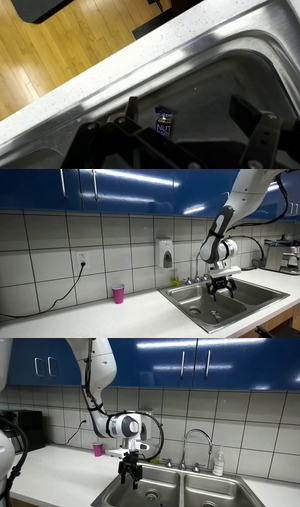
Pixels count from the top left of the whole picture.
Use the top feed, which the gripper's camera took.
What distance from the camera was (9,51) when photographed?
1.36 m

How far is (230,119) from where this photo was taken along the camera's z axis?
0.38 metres

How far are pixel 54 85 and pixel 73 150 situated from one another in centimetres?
144.6

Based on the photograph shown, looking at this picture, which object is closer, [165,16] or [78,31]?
[165,16]

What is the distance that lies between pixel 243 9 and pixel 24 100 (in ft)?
5.55

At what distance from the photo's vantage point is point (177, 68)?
0.26m

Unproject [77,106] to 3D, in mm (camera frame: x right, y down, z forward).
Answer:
(-130, 43, 299)

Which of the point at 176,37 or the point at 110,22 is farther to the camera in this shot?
the point at 110,22

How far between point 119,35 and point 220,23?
101.8cm

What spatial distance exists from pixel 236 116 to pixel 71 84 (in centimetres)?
26.2

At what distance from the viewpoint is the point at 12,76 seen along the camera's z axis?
1400 mm

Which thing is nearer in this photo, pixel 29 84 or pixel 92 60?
pixel 92 60

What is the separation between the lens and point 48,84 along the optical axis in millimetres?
1350

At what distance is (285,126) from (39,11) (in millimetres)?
326

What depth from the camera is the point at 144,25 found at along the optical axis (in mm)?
1038

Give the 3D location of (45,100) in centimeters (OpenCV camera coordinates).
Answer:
(-19.4, 3.3, 31.4)

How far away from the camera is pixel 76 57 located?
49.85 inches

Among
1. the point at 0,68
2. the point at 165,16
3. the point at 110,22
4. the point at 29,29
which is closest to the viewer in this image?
the point at 165,16

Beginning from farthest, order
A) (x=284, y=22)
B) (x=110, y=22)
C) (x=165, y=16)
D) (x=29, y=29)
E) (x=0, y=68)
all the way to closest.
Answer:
(x=0, y=68), (x=29, y=29), (x=110, y=22), (x=165, y=16), (x=284, y=22)

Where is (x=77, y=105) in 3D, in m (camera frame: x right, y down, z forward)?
(-0.129, 0.040, 0.299)

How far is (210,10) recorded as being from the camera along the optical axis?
23.7 centimetres

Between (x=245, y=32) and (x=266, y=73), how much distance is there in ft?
0.23

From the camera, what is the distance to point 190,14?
0.24 metres
